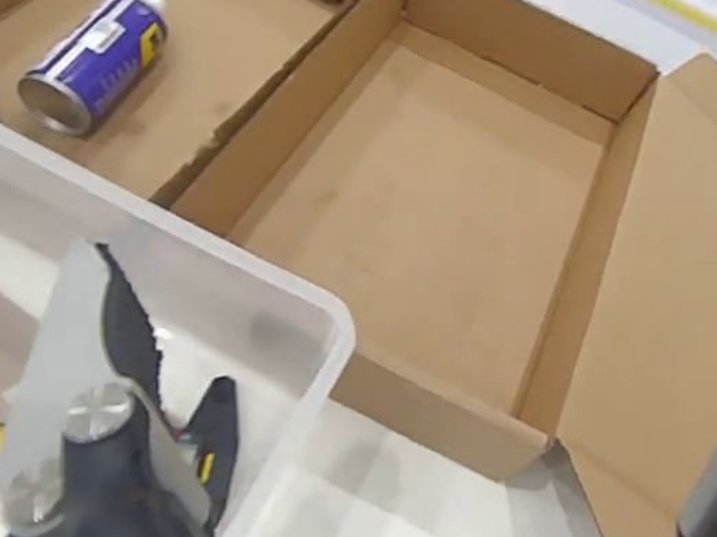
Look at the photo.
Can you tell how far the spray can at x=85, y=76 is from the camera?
37.9cm from the camera.

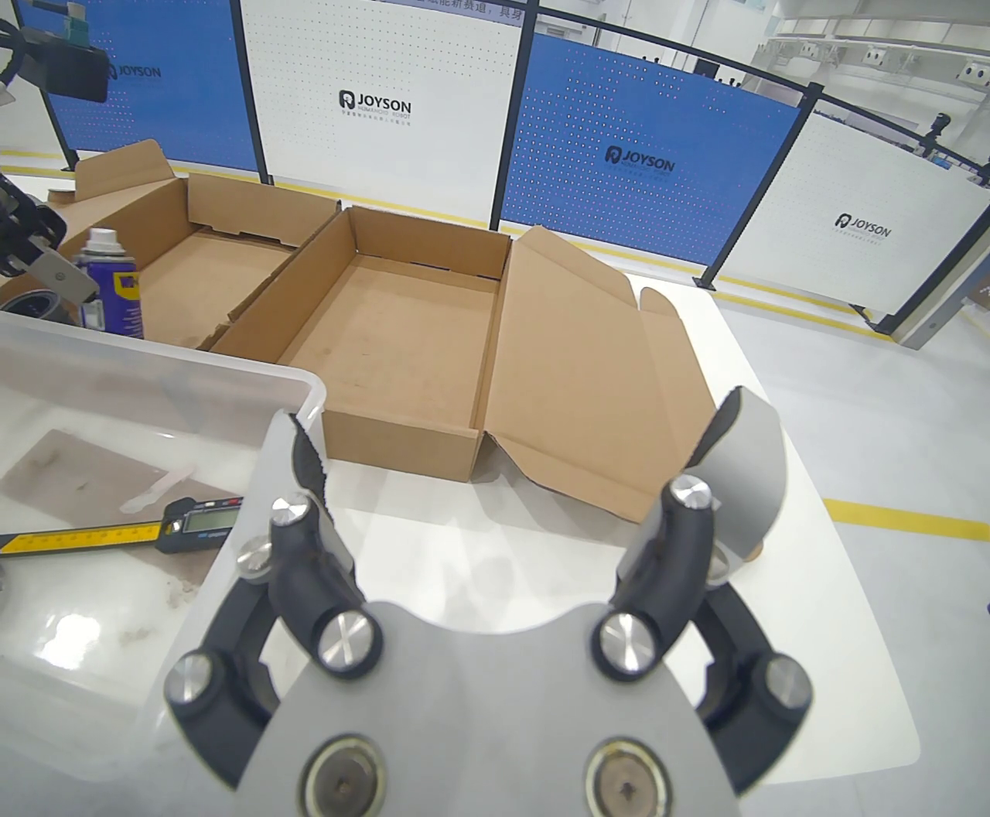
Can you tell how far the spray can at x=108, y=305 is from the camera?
26.1cm from the camera.

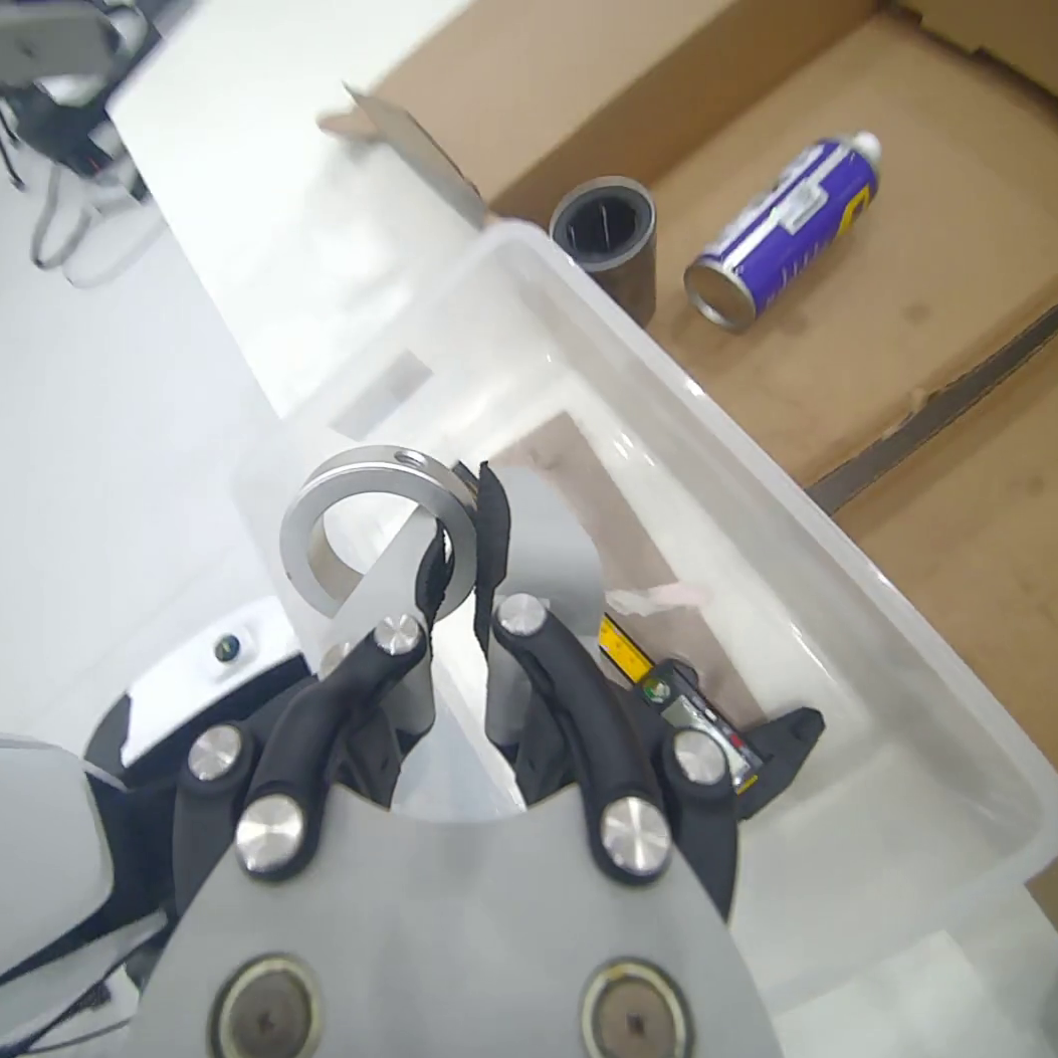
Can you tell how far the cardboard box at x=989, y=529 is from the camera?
20.5cm from the camera.

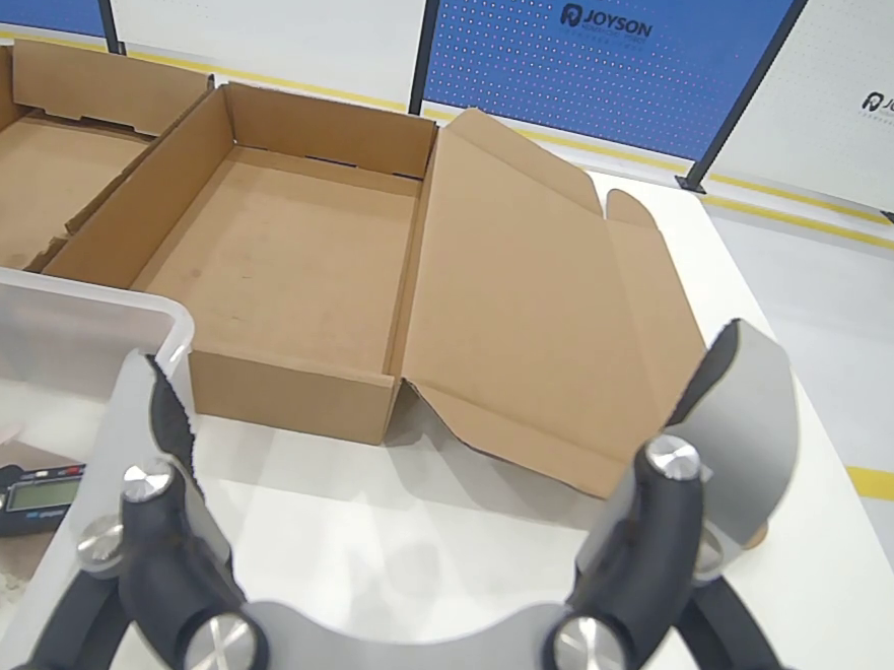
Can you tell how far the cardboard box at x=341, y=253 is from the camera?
41.8cm from the camera.

